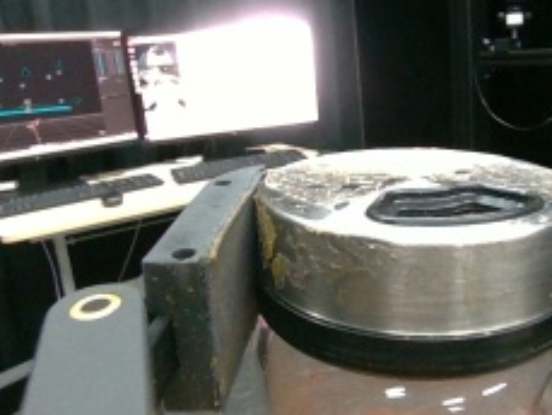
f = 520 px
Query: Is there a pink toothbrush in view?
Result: No
